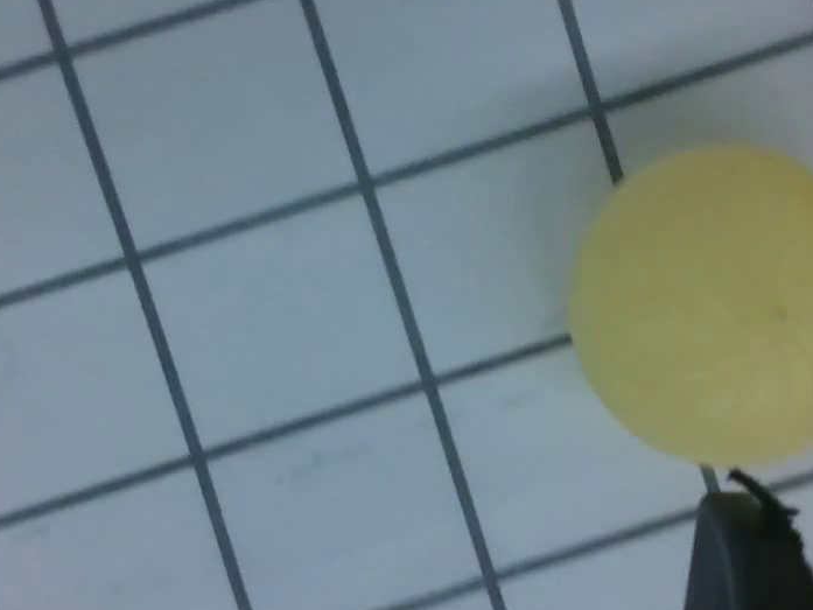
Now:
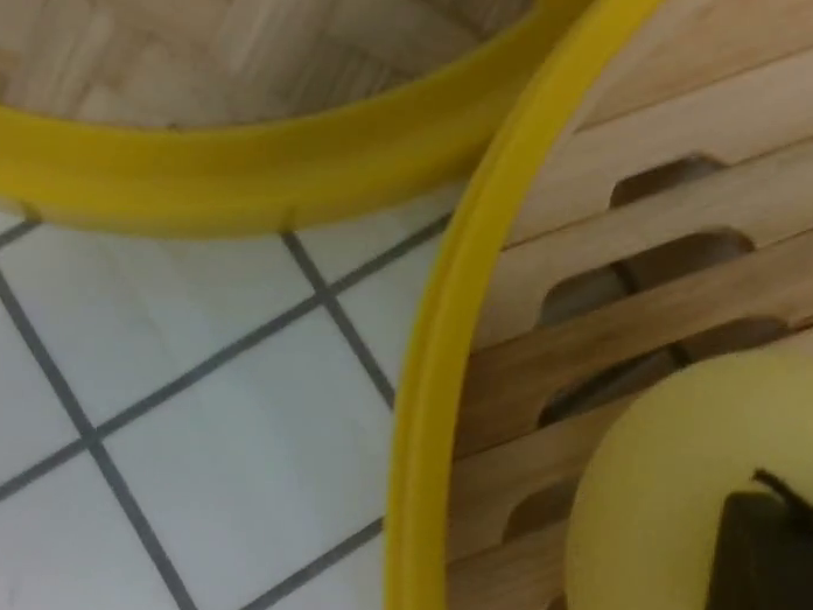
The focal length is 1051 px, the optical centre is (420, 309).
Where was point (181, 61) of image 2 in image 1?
out of view
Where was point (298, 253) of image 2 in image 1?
out of view
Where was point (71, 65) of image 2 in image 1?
out of view
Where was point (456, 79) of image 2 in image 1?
out of view
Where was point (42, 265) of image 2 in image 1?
out of view
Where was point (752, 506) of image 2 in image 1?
on the gripper
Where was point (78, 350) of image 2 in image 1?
out of view
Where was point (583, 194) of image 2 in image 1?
out of view
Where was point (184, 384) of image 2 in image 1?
out of view
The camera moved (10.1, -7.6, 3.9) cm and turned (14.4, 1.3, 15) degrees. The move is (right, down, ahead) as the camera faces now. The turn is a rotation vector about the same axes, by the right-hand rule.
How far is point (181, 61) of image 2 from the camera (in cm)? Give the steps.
Match in image 1: out of view, so can't triangulate
Depth by eye ≈ 18.5 cm
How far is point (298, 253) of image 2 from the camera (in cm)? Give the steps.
Match in image 1: out of view, so can't triangulate
Depth by eye ≈ 20.0 cm
